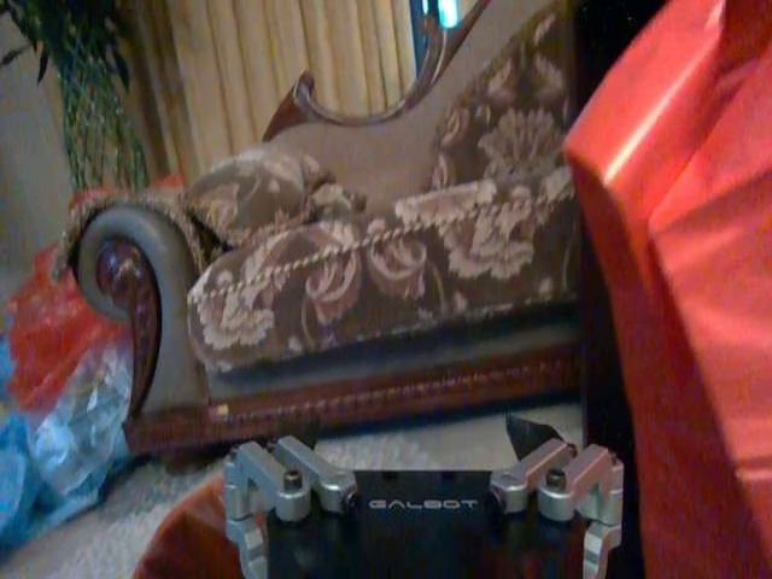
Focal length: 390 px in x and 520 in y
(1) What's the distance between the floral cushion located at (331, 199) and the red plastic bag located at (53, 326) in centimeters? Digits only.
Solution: 91.1
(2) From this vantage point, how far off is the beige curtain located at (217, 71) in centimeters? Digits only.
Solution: 232.4
